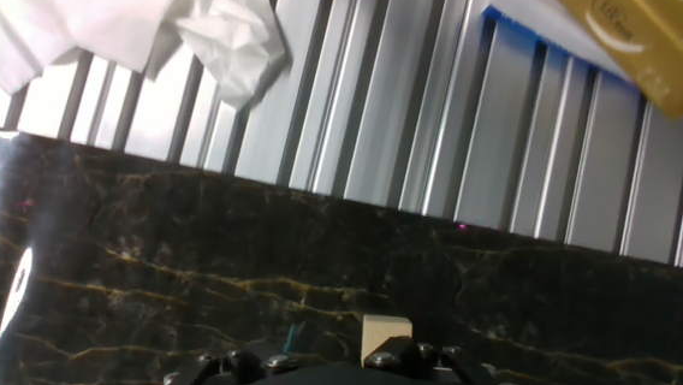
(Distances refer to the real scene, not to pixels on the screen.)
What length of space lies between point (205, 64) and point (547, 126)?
0.820 ft

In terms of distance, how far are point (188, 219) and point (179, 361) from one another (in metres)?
0.097

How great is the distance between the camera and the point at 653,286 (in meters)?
0.377

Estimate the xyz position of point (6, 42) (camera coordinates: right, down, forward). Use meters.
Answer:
(-0.241, -0.108, 0.392)

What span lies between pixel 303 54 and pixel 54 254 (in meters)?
0.225

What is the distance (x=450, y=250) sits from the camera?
0.380 metres

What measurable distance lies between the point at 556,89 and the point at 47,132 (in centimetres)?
36.6

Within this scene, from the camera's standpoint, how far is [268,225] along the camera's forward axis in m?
0.382

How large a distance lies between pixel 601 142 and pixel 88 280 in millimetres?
374

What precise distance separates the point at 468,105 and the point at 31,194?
317 mm

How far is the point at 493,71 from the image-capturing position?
39.6 cm

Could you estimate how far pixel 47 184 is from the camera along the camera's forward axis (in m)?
0.385

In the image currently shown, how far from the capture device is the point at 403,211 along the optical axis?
38.3cm

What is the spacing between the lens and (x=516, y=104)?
0.393 m

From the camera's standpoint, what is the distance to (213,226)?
382mm

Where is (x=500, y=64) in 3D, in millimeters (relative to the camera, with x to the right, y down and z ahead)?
(116, -93, 396)

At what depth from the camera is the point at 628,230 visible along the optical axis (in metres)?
0.383

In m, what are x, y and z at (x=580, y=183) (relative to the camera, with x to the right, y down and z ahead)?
(0.169, -0.006, 0.386)
